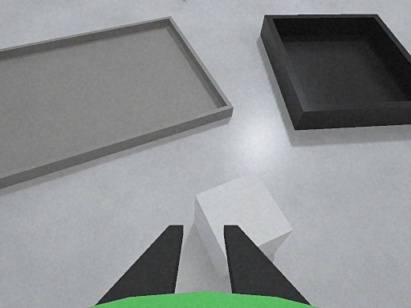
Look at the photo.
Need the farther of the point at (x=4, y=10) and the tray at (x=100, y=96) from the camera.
The point at (x=4, y=10)
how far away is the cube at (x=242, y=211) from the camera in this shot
175 mm
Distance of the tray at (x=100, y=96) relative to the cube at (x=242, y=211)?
185 mm
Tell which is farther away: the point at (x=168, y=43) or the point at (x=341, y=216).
The point at (x=168, y=43)
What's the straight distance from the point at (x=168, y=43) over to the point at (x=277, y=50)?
122 mm
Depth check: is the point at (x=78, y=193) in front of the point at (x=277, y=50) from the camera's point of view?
Yep
